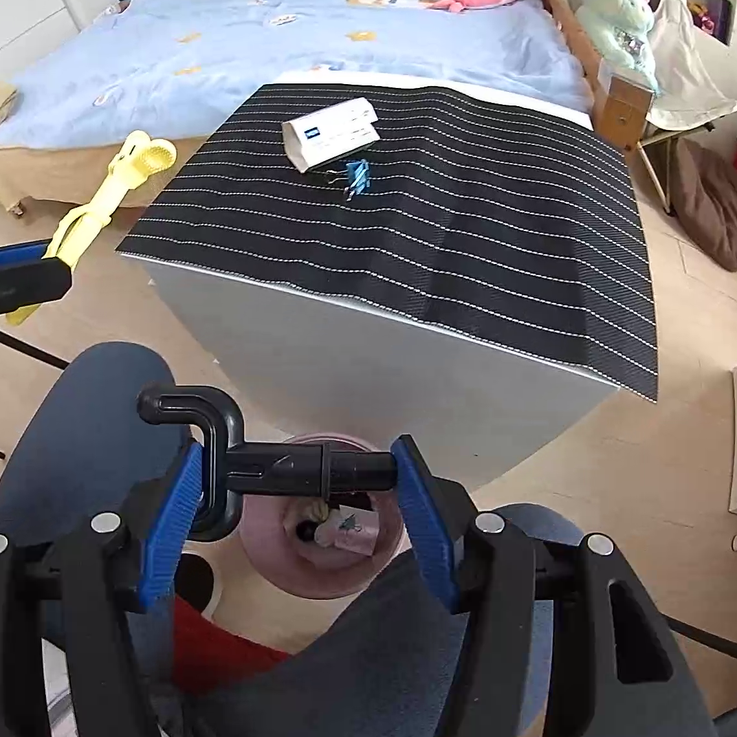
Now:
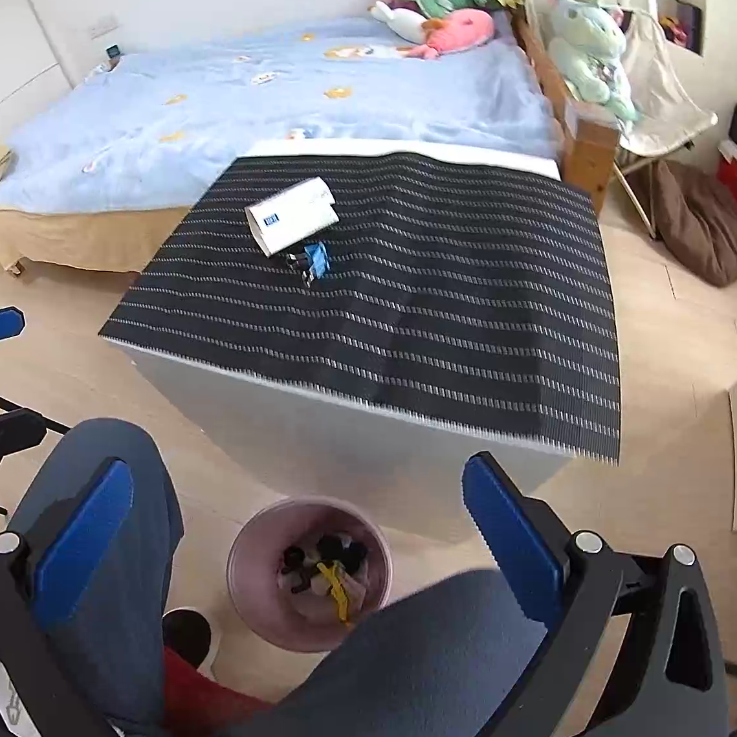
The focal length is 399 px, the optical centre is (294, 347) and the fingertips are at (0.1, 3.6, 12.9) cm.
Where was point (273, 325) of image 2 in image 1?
[312, 238]
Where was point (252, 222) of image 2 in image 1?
[290, 136]
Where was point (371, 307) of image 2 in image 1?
[415, 225]
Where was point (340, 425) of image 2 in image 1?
[380, 345]
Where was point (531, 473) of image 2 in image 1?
[572, 405]
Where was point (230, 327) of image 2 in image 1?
[265, 240]
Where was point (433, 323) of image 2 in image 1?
[478, 246]
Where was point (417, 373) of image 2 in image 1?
[464, 292]
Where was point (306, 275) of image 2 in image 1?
[346, 191]
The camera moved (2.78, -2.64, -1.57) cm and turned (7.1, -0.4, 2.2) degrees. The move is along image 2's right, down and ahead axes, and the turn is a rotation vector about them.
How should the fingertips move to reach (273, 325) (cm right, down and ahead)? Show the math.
Same point in image 1: (312, 238)
Lens distortion: small
Without the rotation = (312, 238) rotated by (-7.1, 0.4, -2.2) degrees = (311, 289)
Disparity in x = 311 − 273 = 38 px
Pixels from centre = 311 − 294 = 17 px
Depth = (focal length × move right − pixels from centre × move ahead) ÷ disparity = (399 × 2.78 − 17 × (-1.57)) ÷ 38 = (1109.22 − (-26.69)) ÷ 38 = 1135.91 ÷ 38 = 29.9 cm
Right of the camera = (x − centre x) × depth ÷ focal length = (273 − 294) × 29.9 ÷ 399 = -1.6 cm
Down from the camera = (y − centre y) × depth ÷ focal length = (325 − 347) × 29.9 ÷ 399 = -1.6 cm
From the fingertips = (right, down, depth) − fingertips = (-1.6, -1.6, 29.9) − (0.1, 3.6, 12.9) = (-1.7, -5.2, 17.0) cm
Between the fingers? no
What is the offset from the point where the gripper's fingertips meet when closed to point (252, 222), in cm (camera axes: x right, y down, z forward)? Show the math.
Same point in image 1: (290, 136)
Lens distortion: large, but it mostly cancels out here
Without the rotation = (290, 136) rotated by (-7.1, 0.4, -2.2) degrees = (286, 196)
Disparity in x = 286 − 252 = 34 px
Pixels from centre = 286 − 294 = -8 px
Depth = (focal length × move right − pixels from centre × move ahead) ÷ disparity = (399 × 2.78 − (-8) × (-1.57)) ÷ 34 = (1109.22 − 12.56) ÷ 34 = 1096.66 ÷ 34 = 32.3 cm
Right of the camera ≈ -3.5 cm
Down from the camera ≈ -10.6 cm
From the fingertips = (right, down, depth) − fingertips = (-3.5, -10.6, 32.3) − (0.1, 3.6, 12.9) = (-3.6, -14.2, 19.4) cm
Between the fingers? no
